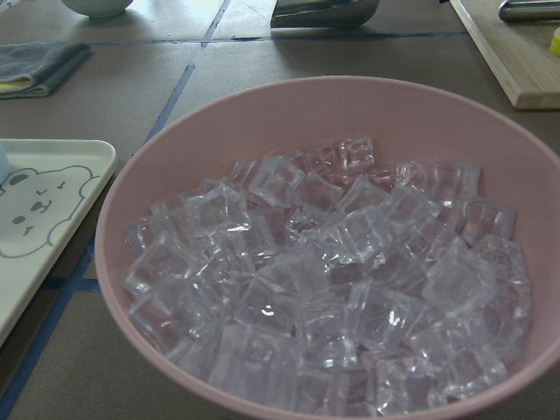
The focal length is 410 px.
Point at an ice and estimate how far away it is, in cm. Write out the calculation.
Location: (276, 179)
Endpoints: (258, 171), (295, 191)
Size in the image = √((295 - 258)² + (191 - 171)²) = 42 px
Physical size ≈ 2.6 cm
Depth = focal length × physical size / size in the image = 410 × 2.6 / 42 = 25.4 cm
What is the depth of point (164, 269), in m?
0.187
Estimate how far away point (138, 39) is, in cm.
57.3
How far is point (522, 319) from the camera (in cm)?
16.6
